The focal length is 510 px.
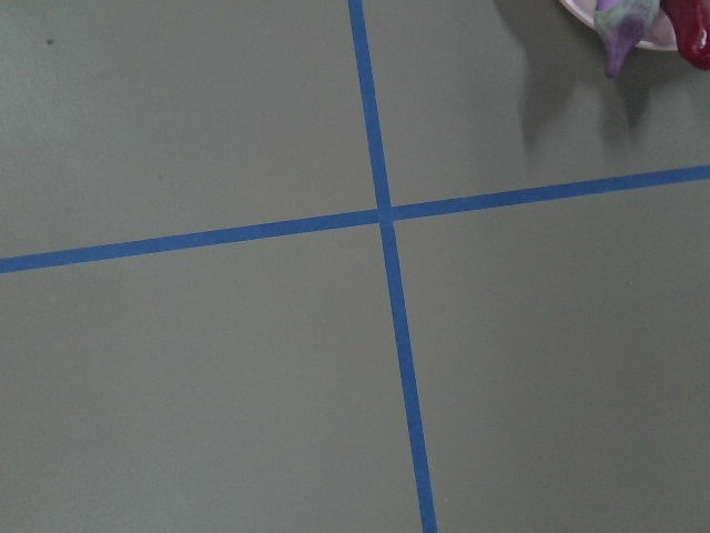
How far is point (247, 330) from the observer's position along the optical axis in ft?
1.202

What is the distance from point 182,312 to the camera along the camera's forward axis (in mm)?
365

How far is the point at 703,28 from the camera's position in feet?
0.867

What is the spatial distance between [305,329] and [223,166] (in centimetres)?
13.1

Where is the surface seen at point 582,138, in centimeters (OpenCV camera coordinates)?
(16.6, -9.5, 37.5)

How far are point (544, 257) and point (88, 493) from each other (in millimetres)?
365

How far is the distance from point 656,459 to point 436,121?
29.1 centimetres

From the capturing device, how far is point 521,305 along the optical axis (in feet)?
1.218

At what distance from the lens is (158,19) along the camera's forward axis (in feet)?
1.213

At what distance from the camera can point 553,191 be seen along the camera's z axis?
37.4 cm

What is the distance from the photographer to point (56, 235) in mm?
364

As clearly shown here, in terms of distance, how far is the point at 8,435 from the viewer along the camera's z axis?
1.183 feet

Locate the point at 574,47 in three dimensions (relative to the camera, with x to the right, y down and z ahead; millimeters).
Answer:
(161, -162, 377)

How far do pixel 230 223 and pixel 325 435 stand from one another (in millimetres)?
165

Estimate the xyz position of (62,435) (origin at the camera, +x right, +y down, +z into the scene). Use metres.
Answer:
(-0.206, 0.118, 0.362)

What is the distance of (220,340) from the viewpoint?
36.6cm

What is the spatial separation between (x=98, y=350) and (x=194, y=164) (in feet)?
0.485

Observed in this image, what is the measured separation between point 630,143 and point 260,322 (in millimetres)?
299
